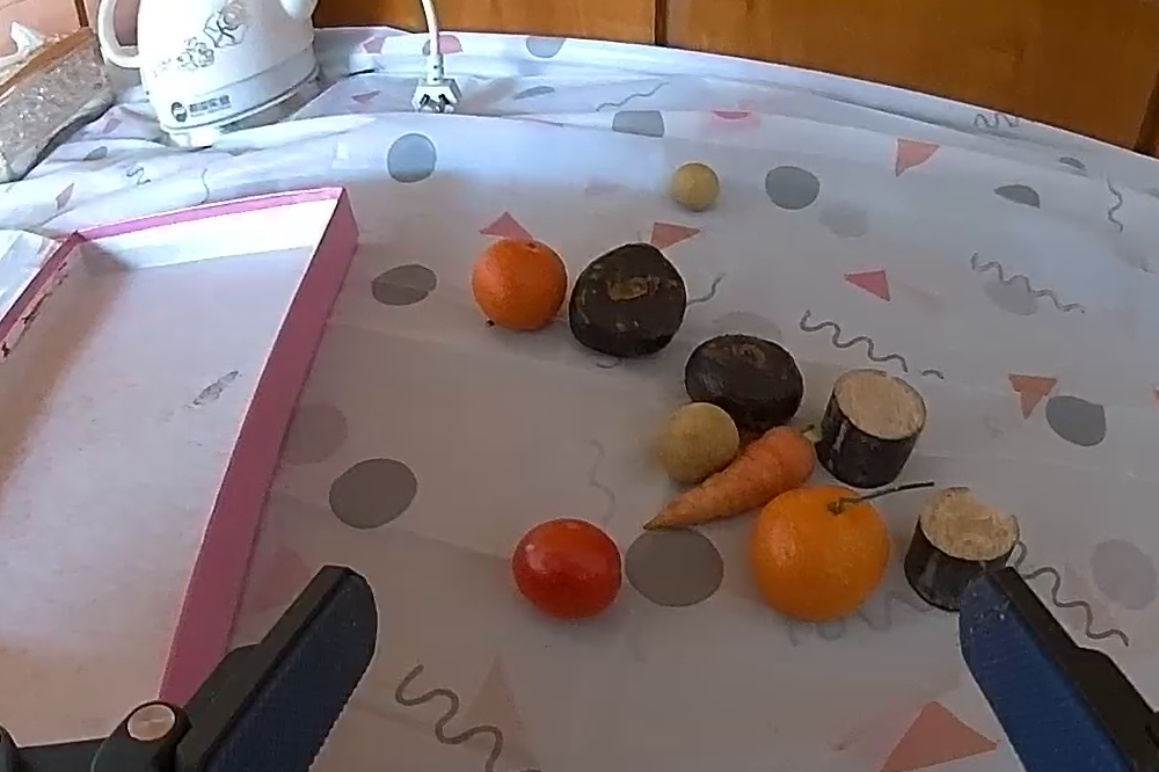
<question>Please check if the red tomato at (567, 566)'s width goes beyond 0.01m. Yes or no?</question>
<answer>Yes.</answer>
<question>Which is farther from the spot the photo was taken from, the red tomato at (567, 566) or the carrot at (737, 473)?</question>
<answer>Of the red tomato at (567, 566) and the carrot at (737, 473), the camera is farther from the carrot.</answer>
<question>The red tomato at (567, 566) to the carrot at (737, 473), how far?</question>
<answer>Measured in 3D, the distance from the red tomato at (567, 566) to the carrot at (737, 473) is 6.8cm.</answer>
